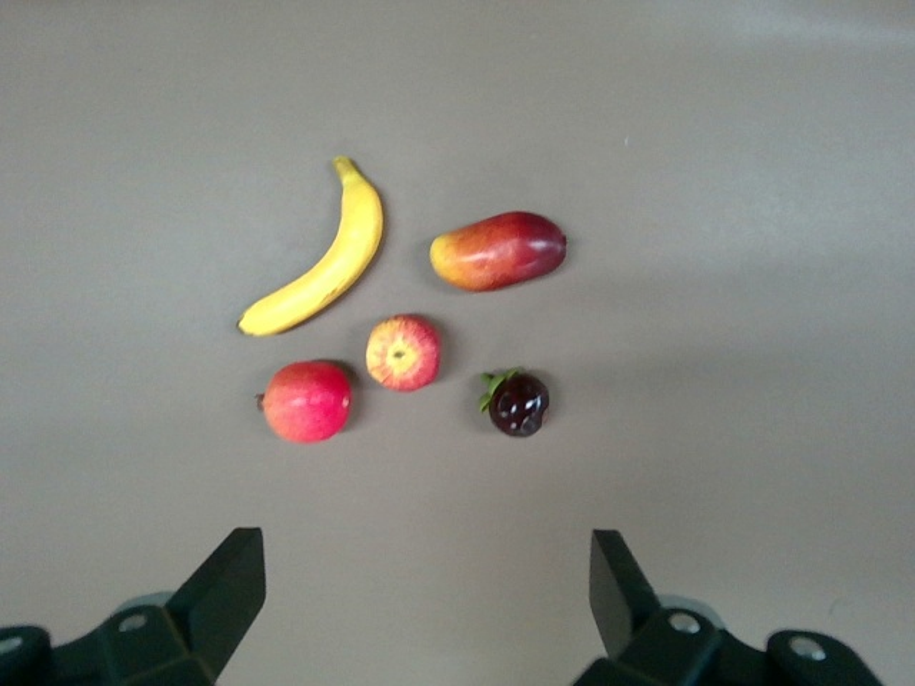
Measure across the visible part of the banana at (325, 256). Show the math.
Physical size ≈ 16.4 cm
Endpoints: (281, 332), (369, 181)
Size in pixels = √((369 - 281)² + (332 - 181)²) = 175 px
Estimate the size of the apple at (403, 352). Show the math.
Physical size ≈ 6.8 cm
Endpoints: (403, 315), (403, 390)
Size in pixels = 390 - 315 = 75 px
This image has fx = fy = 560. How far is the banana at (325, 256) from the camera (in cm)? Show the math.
Depth = focal length × physical size / size in pixels = 560 × 16.4 / 175 = 52.5 cm
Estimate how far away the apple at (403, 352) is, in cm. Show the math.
Depth = focal length × physical size / size in pixels = 560 × 6.8 / 75 = 50.8 cm
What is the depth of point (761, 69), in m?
0.506
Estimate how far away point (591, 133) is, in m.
0.518
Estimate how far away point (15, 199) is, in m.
0.540
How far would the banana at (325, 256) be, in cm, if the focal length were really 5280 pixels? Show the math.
Depth = focal length × physical size / size in pixels = 5280 × 16.4 / 175 = 494.8 cm
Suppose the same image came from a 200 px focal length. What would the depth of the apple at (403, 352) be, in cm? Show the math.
Depth = focal length × physical size / size in pixels = 200 × 6.8 / 75 = 18.1 cm
